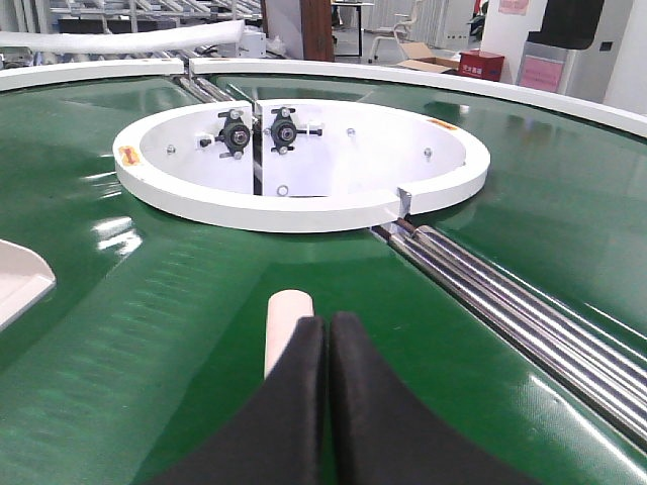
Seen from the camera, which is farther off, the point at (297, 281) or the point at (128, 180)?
the point at (128, 180)
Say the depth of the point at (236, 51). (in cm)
196.6 centimetres
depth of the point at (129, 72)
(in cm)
141.5 centimetres
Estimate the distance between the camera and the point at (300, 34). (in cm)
205.9 centimetres
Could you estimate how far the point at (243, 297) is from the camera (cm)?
51.9 centimetres
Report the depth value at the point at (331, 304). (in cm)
51.7 centimetres
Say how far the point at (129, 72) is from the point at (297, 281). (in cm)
112.3 centimetres
